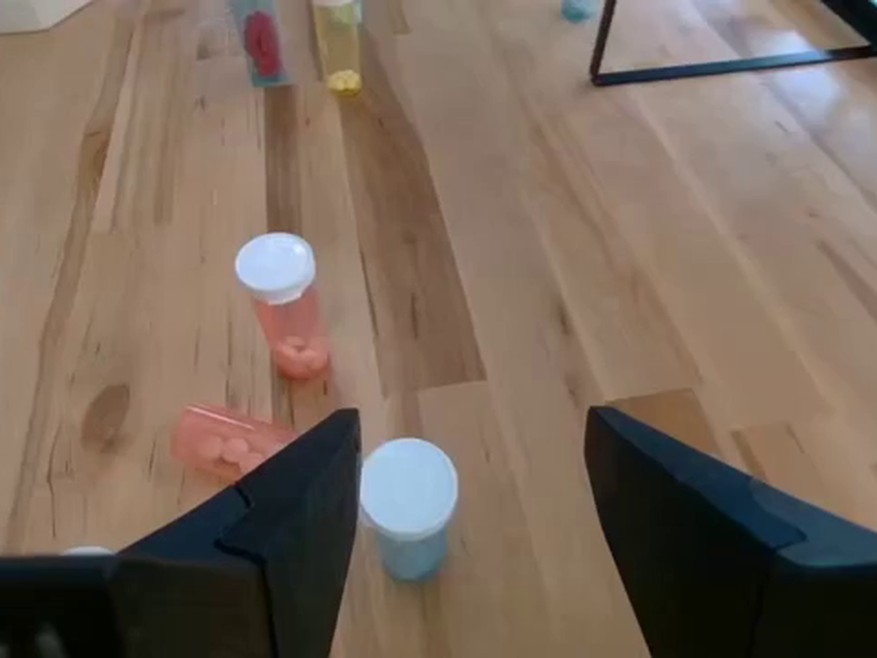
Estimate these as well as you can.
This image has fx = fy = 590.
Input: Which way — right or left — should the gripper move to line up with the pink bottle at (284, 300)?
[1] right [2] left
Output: 2
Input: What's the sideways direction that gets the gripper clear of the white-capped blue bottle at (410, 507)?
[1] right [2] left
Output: 1
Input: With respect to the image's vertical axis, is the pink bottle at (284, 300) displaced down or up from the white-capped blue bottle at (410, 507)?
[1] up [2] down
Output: 1
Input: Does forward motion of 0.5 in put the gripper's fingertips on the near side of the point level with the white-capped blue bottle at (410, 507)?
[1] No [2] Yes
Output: 2
